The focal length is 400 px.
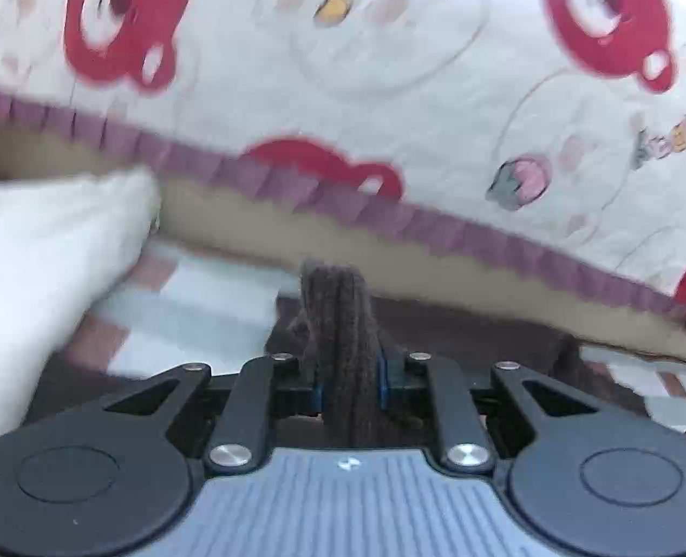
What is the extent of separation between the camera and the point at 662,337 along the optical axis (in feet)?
1.790

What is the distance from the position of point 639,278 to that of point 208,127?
0.629m

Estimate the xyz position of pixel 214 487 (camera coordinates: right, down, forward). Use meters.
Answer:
(-0.020, 0.034, 0.056)

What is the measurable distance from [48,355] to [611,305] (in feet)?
2.264

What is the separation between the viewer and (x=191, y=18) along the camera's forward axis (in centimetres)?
36.6

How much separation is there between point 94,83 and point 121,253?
234 mm

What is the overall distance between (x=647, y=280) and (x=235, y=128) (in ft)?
2.010

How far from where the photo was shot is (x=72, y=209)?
1.218ft

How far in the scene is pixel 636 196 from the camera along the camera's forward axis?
0.426 metres

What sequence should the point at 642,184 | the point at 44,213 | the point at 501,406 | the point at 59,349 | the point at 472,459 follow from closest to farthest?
the point at 472,459 < the point at 501,406 < the point at 59,349 < the point at 44,213 < the point at 642,184

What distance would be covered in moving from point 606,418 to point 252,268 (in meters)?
0.472

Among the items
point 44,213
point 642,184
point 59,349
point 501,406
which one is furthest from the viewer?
point 642,184

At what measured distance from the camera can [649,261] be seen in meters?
0.470

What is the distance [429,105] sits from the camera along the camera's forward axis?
15.92 inches

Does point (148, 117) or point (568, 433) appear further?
point (148, 117)

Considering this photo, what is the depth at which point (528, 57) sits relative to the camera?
1.196 ft

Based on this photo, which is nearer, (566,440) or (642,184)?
(566,440)

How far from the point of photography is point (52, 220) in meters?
0.351

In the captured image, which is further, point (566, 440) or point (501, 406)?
point (501, 406)

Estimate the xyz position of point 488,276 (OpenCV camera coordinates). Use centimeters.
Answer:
(19.1, 0.0, 50.9)

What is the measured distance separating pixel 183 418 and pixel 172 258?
0.438m

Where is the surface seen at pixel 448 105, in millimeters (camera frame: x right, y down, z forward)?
(115, -186, 402)

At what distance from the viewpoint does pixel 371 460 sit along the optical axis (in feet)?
0.213
